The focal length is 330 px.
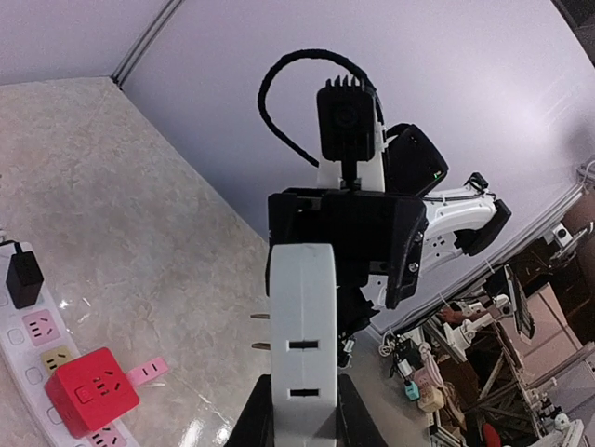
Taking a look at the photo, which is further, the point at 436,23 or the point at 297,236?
the point at 436,23

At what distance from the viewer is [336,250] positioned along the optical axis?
228 millimetres

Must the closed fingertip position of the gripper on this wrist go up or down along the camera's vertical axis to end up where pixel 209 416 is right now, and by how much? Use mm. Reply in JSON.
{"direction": "down", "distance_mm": 196}

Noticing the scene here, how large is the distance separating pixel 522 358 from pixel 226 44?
4458mm

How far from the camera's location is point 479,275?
2.505 feet

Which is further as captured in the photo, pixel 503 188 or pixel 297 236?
pixel 503 188

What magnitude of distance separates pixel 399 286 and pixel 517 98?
694 millimetres

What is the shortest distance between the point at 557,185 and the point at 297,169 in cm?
66.6

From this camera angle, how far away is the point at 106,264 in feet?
1.288

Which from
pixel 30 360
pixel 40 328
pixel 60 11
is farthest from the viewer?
pixel 60 11

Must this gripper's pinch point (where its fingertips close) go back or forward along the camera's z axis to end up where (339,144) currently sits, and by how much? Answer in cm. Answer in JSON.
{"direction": "forward", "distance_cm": 11.0}

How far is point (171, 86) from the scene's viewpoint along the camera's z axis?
73.4 centimetres

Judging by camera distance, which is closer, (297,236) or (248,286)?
(297,236)

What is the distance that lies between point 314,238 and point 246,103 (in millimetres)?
584

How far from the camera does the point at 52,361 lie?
0.772ft

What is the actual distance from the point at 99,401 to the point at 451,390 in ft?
12.203

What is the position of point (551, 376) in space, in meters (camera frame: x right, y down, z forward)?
(2.760, 1.657, 2.560)

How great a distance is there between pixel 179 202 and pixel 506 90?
749 millimetres

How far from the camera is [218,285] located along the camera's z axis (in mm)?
545

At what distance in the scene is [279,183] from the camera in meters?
0.777

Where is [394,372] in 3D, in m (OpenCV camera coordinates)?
(0.256, 0.395, 0.789)

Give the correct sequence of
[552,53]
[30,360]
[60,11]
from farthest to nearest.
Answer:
[552,53] → [60,11] → [30,360]

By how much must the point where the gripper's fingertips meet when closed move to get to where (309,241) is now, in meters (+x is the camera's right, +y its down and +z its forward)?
(0.006, -0.038, 0.139)

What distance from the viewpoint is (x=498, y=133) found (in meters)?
0.641

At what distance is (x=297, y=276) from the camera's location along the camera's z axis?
0.082 m

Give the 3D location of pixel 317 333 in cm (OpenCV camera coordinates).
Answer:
(0.5, 2.7, 7.9)

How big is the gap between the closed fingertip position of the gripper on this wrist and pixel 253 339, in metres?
0.456
